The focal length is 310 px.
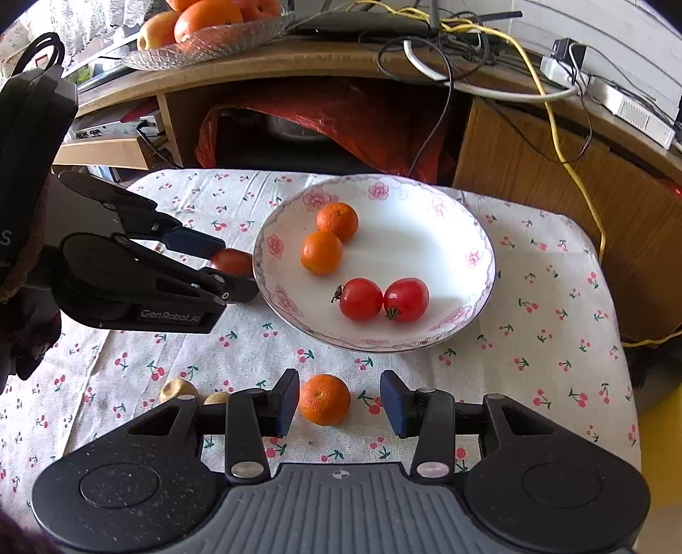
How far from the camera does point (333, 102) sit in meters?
0.358

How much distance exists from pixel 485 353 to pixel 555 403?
6.7 cm

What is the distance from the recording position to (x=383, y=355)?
0.214 m

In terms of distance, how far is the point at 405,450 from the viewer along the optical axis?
17.4 centimetres

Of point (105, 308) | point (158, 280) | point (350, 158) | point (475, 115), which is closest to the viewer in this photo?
point (105, 308)

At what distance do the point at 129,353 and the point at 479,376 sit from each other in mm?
265

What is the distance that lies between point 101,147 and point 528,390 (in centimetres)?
65.8

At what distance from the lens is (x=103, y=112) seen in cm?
43.8

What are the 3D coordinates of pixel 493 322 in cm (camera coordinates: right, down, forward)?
(11.6, 1.7, 22.4)

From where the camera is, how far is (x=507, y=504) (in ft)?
0.138

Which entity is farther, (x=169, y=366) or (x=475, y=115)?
(x=475, y=115)

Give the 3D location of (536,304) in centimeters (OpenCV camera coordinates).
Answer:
(16.2, 0.3, 23.1)

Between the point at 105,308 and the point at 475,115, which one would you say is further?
the point at 475,115

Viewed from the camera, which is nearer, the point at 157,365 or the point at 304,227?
the point at 157,365

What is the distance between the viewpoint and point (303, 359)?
0.704 feet

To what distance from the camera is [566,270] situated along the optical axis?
24.7 cm

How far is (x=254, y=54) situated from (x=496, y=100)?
26.2cm

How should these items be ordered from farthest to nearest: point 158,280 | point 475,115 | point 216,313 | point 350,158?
point 350,158 > point 475,115 > point 216,313 > point 158,280

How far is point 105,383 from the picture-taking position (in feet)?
0.631

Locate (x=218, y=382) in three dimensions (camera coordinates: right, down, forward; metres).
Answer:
(-0.086, 0.057, 0.202)

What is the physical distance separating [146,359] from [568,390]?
1.052 ft

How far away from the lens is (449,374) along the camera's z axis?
202 millimetres

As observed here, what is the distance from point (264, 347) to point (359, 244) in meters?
0.116
